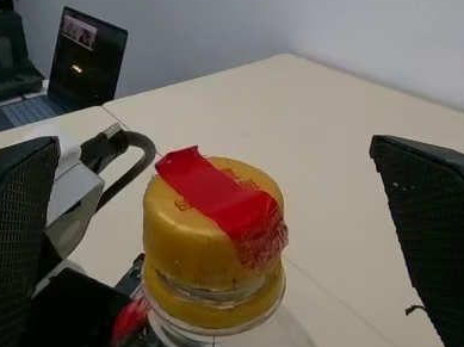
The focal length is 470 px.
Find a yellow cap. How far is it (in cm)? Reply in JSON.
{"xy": [191, 254], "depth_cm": 8.1}
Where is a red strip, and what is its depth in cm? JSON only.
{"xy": [243, 212], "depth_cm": 8.3}
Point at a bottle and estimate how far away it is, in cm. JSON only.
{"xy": [206, 326], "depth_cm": 8.9}
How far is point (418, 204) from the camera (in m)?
0.09
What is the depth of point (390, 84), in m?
0.71
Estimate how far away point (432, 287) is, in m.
0.08
